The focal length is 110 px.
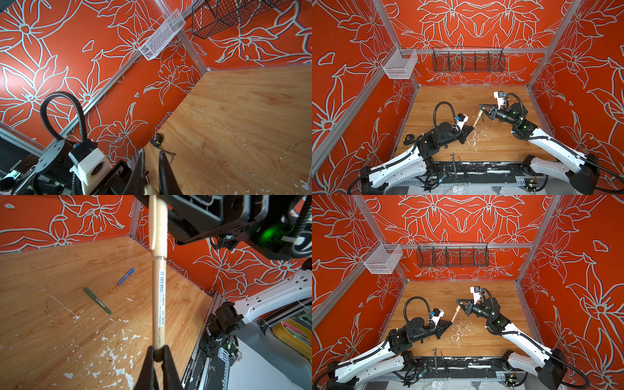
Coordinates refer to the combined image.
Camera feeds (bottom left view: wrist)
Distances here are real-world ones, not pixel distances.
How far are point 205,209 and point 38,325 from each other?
437 mm

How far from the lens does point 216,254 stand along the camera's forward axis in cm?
61.9

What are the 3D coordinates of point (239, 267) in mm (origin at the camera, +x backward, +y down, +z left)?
(-584, -109, -429)

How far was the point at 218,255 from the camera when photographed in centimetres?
61.4

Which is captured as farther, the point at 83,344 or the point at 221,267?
the point at 221,267

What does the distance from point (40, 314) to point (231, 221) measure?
0.467 metres

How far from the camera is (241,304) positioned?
35.5 centimetres

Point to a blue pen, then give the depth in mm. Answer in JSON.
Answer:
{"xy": [126, 276], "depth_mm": 514}

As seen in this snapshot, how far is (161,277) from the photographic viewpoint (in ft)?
0.302

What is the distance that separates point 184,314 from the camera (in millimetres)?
485

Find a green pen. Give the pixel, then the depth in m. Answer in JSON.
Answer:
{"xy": [97, 300], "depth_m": 0.382}

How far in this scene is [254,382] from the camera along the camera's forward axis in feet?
1.251

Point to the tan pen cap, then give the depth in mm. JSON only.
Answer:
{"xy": [158, 228], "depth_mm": 85}

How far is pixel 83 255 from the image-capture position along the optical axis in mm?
525

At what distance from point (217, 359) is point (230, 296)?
407mm

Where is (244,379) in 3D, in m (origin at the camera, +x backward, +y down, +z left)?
(-0.377, 0.292, -0.295)

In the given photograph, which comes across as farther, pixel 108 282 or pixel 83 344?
pixel 108 282

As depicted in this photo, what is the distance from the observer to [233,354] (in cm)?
42.6

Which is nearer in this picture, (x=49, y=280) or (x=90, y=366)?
(x=90, y=366)

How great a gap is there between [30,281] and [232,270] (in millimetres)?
871
